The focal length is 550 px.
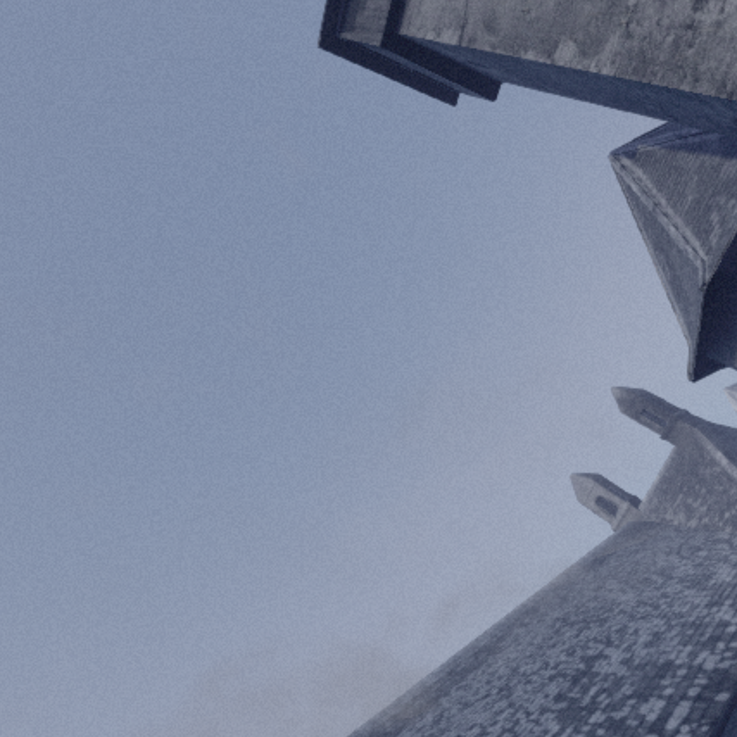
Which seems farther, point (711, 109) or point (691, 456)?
point (691, 456)

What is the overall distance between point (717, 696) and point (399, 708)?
8698 millimetres

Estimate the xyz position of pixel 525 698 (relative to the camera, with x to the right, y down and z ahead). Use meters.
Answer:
(4.17, 8.68, 13.66)

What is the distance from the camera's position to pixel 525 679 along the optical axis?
14731 millimetres

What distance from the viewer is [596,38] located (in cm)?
814

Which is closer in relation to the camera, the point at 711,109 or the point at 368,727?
the point at 711,109

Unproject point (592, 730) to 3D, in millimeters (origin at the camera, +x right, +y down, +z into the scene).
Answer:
(4889, 7860, 11092)

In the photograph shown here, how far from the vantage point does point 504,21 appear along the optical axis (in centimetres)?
928

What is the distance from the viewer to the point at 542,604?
20.3 m

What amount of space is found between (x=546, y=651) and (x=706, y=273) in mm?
11987

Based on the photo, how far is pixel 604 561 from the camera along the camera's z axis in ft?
74.5

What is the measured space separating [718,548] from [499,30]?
1947cm

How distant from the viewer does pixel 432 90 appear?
1425cm

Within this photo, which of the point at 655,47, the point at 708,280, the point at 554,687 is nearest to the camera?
the point at 655,47

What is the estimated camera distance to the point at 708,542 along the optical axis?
67.0ft

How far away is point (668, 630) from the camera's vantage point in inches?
563

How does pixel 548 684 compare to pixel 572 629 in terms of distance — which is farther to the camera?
pixel 572 629

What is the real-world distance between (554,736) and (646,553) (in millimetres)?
12710

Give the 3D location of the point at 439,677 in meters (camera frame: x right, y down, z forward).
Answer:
(2.33, 9.87, 16.85)

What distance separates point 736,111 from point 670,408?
2241cm

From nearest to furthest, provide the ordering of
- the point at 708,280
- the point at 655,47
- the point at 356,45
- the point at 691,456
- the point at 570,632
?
the point at 655,47 < the point at 708,280 < the point at 356,45 < the point at 570,632 < the point at 691,456

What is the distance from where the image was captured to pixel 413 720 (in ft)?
48.9

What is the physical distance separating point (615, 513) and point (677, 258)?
828 inches
